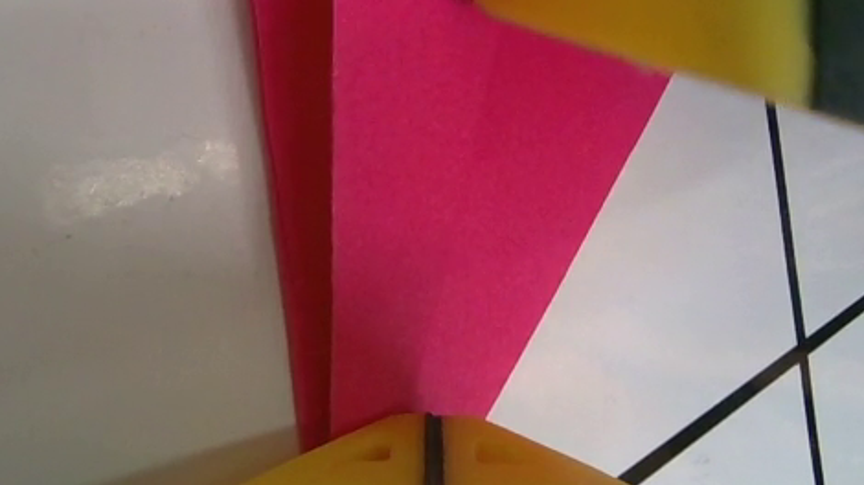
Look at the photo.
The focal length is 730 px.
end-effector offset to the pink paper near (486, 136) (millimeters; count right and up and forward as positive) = (7, 34, 23)
